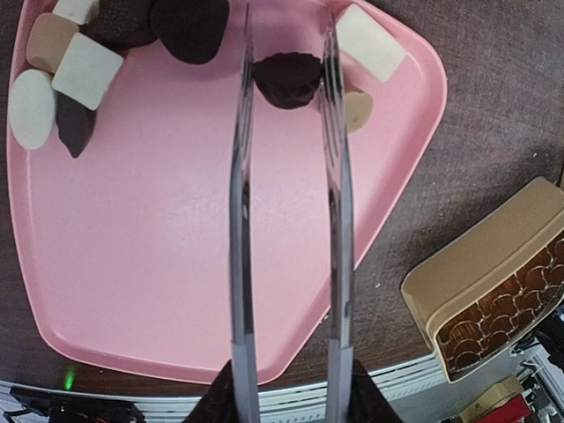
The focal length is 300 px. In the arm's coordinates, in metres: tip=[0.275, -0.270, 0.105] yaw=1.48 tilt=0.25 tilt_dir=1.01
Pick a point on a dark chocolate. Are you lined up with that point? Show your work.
Dark chocolate: pixel (286, 77)
Where the gripper would land: (257, 227)
Offset right in the picture: about 0.012 m
Offset up in the picture: about 0.086 m
Picture right, in the arm's axes = (cos(yaw), sin(yaw)) = (cos(1.48), sin(1.48)) = (0.091, 0.996)
Picture up, in the arm's axes = (-sin(yaw), cos(yaw)) = (-0.996, 0.091)
Move = offset right * picture right + offset up * picture up = 0.012 * (0.091, 0.996) + 0.086 * (-0.996, 0.091) = (-0.085, 0.020) m
Target = tip + move = (0.275, -0.270) + (-0.085, 0.020) = (0.190, -0.250) m
Length of the move = sqrt((-0.085)^2 + 0.020^2) = 0.087 m
Lined up (within 0.02 m)? 0.087 >= 0.02, so no
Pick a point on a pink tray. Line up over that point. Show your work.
Pink tray: pixel (120, 226)
Where the gripper would land: (257, 227)
Offset right in the picture: about -0.082 m
Offset up in the picture: about 0.011 m
Picture right, in the arm's axes = (cos(yaw), sin(yaw)) = (cos(1.48), sin(1.48)) = (0.091, 0.996)
Picture up, in the arm's axes = (-sin(yaw), cos(yaw)) = (-0.996, 0.091)
Move = offset right * picture right + offset up * picture up = -0.082 * (0.091, 0.996) + 0.011 * (-0.996, 0.091) = (-0.018, -0.081) m
Target = tip + move = (0.275, -0.270) + (-0.018, -0.081) = (0.257, -0.351) m
Length of the move = sqrt((-0.018)^2 + (-0.081)^2) = 0.083 m
Lined up before moving (within 0.02 m)? 0.083 >= 0.02, so no
